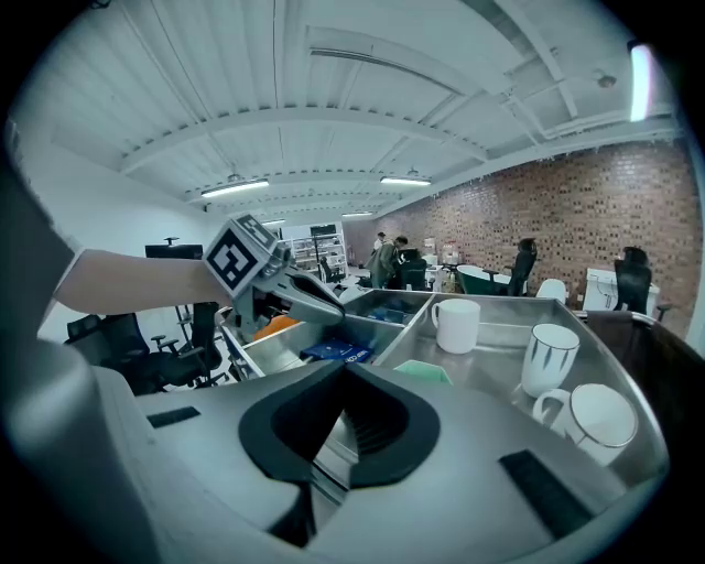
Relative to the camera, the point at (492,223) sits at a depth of 243 cm.
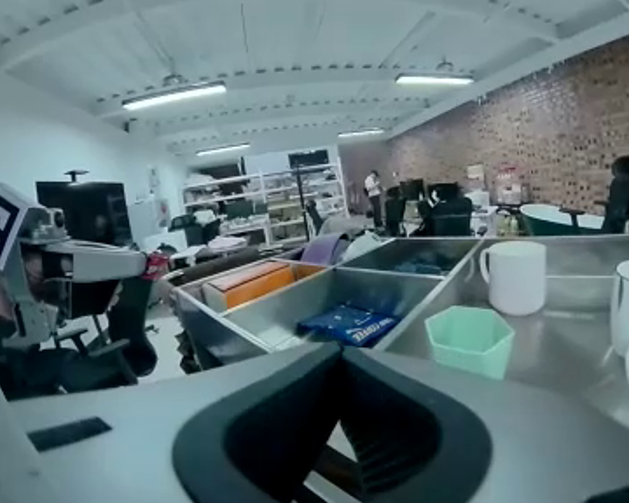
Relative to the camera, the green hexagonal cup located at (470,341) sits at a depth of 21 cm.
